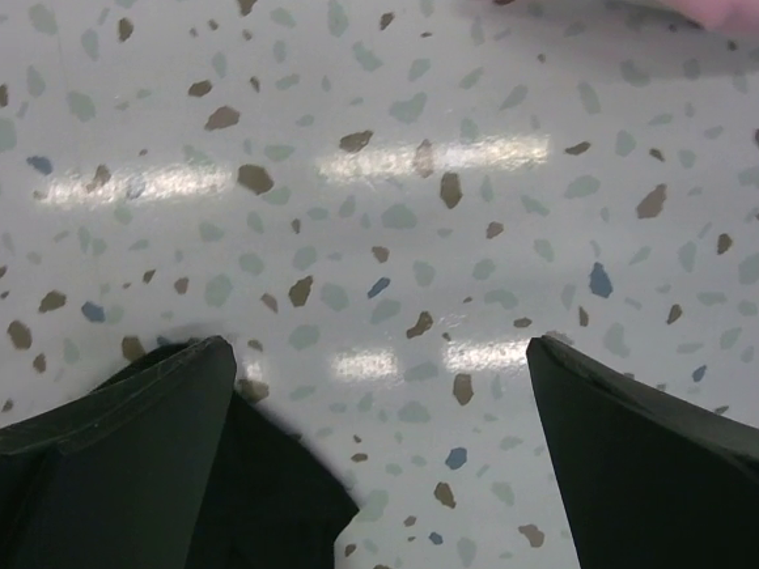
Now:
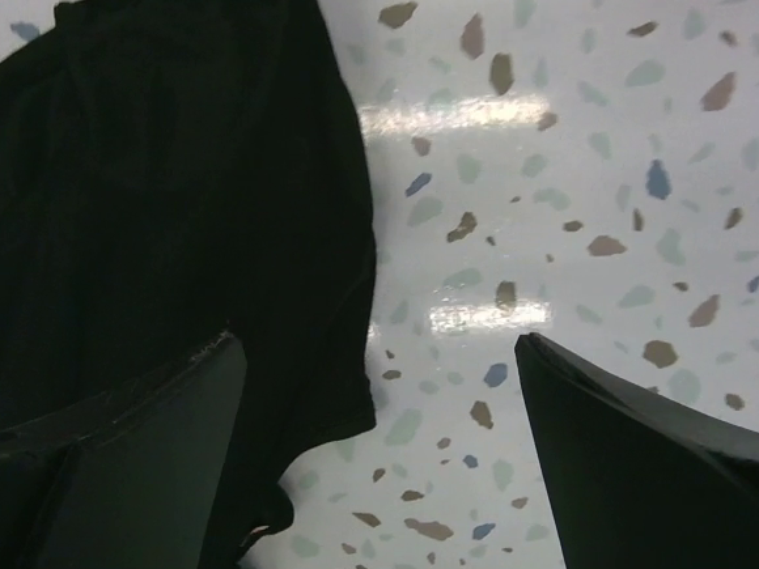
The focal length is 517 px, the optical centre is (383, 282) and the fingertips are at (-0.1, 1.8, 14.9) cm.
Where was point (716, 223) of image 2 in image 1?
[658, 318]
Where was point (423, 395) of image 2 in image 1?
[389, 476]
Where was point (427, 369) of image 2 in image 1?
[392, 452]
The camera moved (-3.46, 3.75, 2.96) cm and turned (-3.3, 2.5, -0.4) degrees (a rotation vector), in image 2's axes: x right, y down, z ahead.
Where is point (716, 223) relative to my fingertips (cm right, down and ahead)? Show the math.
In image 1: (658, 318)
Lens distortion: small
Without the rotation = (658, 318) rotated by (3.3, -2.5, 0.4) degrees = (629, 289)
Shift in x = 629 - 716 = -87 px
Pixels from centre = 629 - 383 = 246 px
Depth = (focal length * move right - pixels from centre * move ahead) / shift = (517 * (-3.46) - 246 * 2.96) / (-87) = (-1788.82 - 728.16) / (-87) = -2516.98 / (-87) = 28.9 cm
Right of the camera ≈ 18.9 cm
Down from the camera ≈ -3.4 cm
From the fingertips = (right, down, depth) - fingertips = (18.9, -3.4, 28.9) - (-0.1, 1.8, 14.9) = (19.0, -5.2, 14.0) cm
Would closing now pinch that exact spot? no
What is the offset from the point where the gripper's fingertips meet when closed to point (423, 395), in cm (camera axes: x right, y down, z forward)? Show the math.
In image 1: (389, 476)
Lens distortion: small
Without the rotation = (389, 476) rotated by (3.3, -2.5, 0.4) degrees = (365, 443)
Shift in x = 365 - 423 = -58 px
Pixels from centre = 365 - 383 = -18 px
Depth = (focal length * move right - pixels from centre * move ahead) / shift = (517 * (-3.46) - (-18) * 2.96) / (-58) = (-1788.82 - (-53.28)) / (-58) = -1735.54 / (-58) = 29.9 cm
Right of the camera = (x - centre x) * depth / focal length = (423 - 383) * 29.9 / 517 = 2.3 cm
Down from the camera = (y - centre y) * depth / focal length = (395 - 282) * 29.9 / 517 = 6.5 cm
From the fingertips = (right, down, depth) - fingertips = (2.3, 6.5, 29.9) - (-0.1, 1.8, 14.9) = (2.4, 4.7, 15.0) cm
Would closing now pinch that exact spot? no
